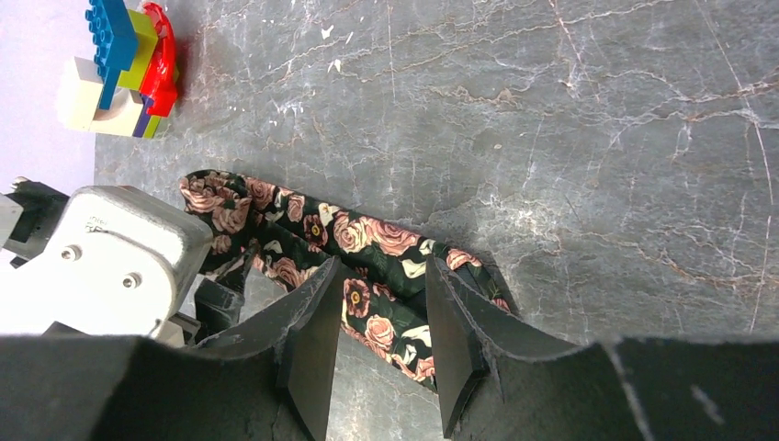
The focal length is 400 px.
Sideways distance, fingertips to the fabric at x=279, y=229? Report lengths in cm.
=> 7 centimetres left, more or less.
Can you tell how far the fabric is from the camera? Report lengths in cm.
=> About 28 centimetres.
